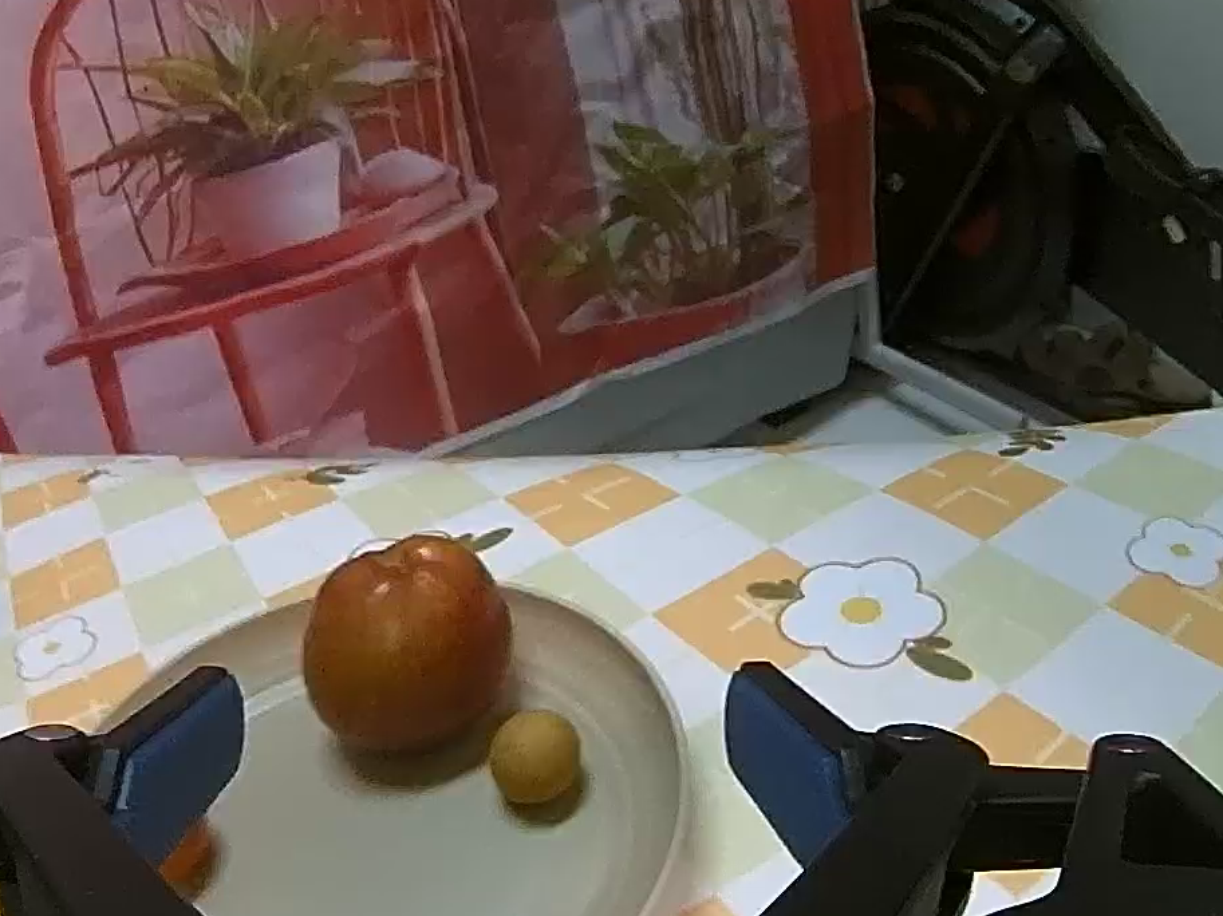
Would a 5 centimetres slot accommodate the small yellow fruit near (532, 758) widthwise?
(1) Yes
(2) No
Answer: 1
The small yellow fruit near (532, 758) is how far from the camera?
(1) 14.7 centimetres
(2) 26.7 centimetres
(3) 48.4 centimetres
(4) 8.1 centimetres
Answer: 2
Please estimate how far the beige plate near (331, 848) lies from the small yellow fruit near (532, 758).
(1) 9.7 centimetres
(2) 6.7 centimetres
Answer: 2
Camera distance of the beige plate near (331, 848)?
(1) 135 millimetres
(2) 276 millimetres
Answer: 2
